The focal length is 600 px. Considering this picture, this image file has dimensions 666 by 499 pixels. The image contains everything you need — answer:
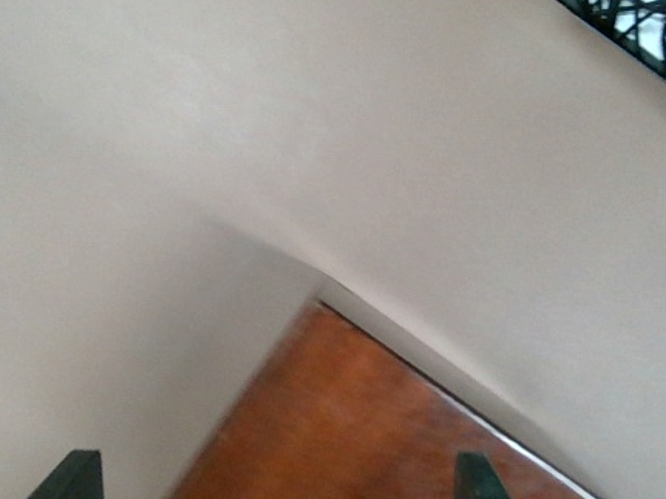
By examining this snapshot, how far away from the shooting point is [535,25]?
0.599 meters

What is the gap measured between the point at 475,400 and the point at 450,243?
0.530ft

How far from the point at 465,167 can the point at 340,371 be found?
29.1cm

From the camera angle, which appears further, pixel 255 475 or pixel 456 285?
pixel 456 285

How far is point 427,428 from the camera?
39.8 centimetres

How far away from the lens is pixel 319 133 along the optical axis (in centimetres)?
60.5

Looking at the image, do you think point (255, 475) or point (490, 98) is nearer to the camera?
point (255, 475)

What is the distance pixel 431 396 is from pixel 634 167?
35.7 cm

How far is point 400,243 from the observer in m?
0.606

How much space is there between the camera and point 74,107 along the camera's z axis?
61.0cm

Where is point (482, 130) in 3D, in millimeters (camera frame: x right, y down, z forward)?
(149, -118, 602)

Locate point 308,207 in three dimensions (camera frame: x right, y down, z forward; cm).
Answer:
(-2.5, -4.2, 60.7)

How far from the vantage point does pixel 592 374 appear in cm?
60.6

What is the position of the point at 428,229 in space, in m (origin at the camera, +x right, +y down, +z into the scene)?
(0.096, -0.020, 0.605)

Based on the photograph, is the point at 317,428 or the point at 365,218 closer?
the point at 317,428

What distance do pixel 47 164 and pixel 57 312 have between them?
0.155 meters

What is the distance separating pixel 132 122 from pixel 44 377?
284mm

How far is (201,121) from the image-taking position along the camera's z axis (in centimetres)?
60.8

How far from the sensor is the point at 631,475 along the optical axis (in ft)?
1.999

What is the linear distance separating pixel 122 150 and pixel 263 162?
0.146 m

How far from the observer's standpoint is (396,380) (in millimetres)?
398
